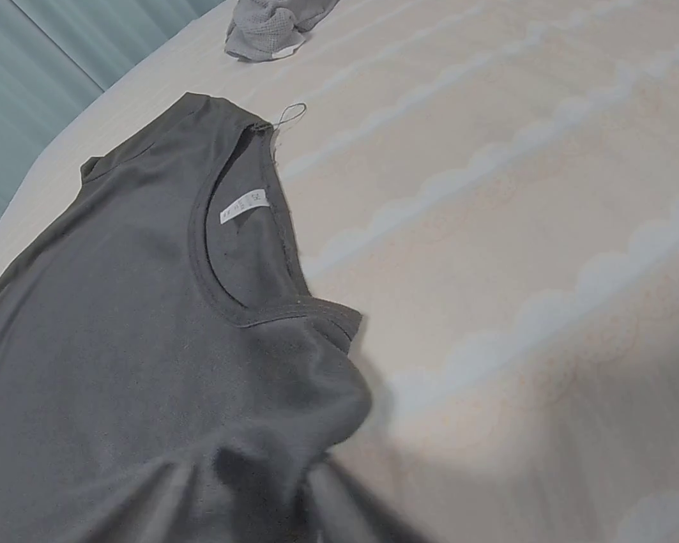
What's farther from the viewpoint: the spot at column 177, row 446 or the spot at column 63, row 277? the spot at column 63, row 277
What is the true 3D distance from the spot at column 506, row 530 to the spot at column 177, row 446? 5 inches
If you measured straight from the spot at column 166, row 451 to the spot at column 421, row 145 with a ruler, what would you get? 8 inches
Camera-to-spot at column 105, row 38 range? 40 inches
